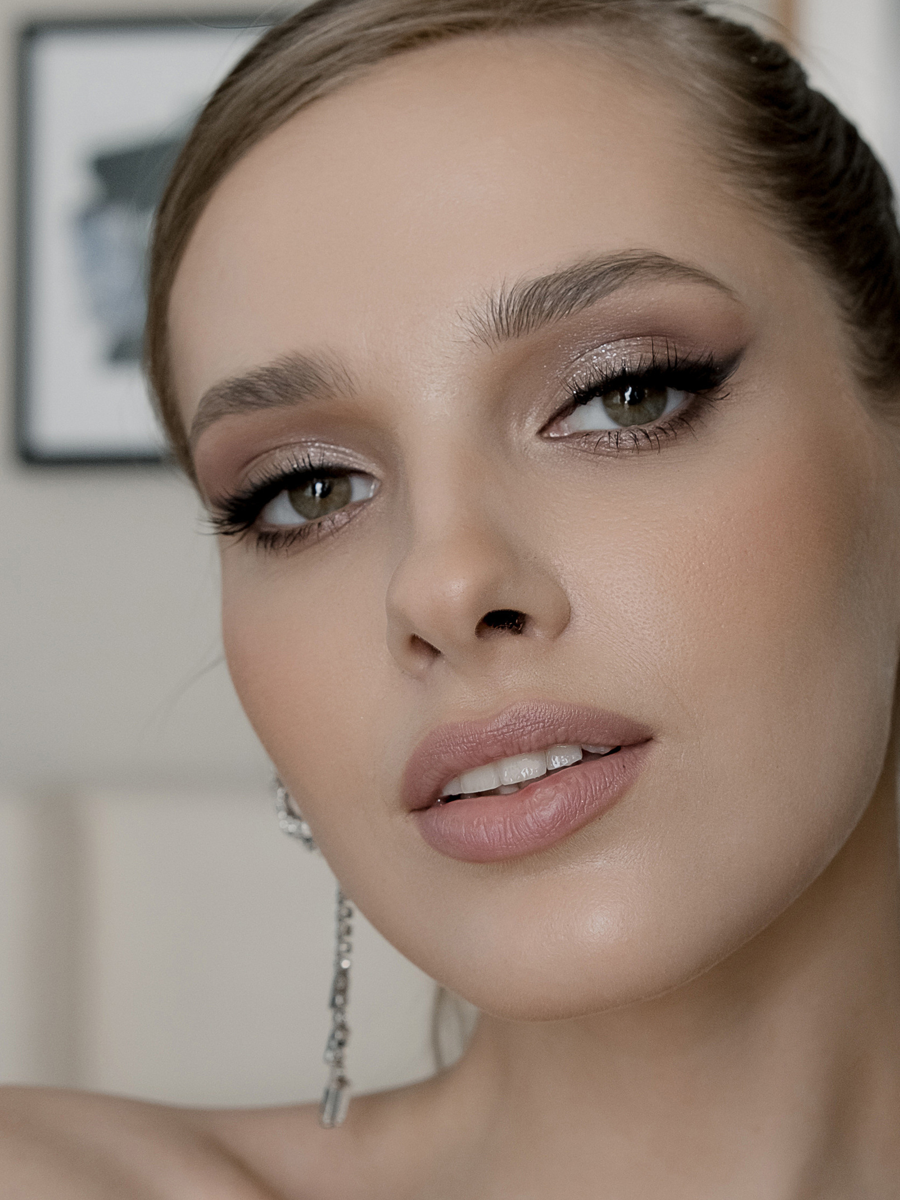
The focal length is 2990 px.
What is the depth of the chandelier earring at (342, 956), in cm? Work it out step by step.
Opposite edges: (280, 777), (329, 1126)
Physical span ≈ 7.8 cm
Apparent span = √((329 - 280)² + (1126 - 777)²) = 352 px
Depth = focal length · physical span / apparent span = 2990 · 7.8 / 352 = 66.3 cm
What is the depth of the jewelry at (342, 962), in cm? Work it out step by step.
Opposite edges: (278, 776), (327, 1126)
Physical span ≈ 7.9 cm
Apparent span = √((327 - 278)² + (1126 - 776)²) = 353 px
Depth = focal length · physical span / apparent span = 2990 · 7.9 / 353 = 66.9 cm
